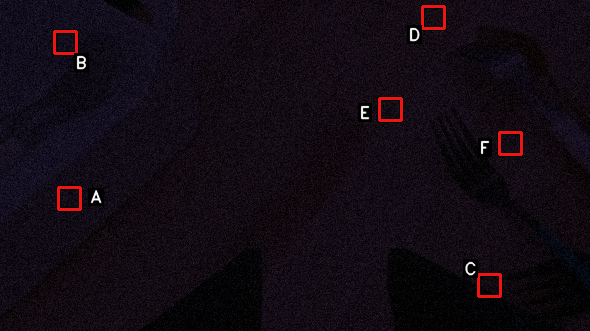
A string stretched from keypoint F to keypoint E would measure 71 mm.
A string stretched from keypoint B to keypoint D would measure 258 mm.
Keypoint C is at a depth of 218 mm.
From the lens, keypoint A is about 220 mm away.
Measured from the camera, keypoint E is 286 mm away.
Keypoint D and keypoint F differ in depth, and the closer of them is keypoint F.
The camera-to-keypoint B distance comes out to 314 mm.
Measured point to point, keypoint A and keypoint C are 209 mm apart.
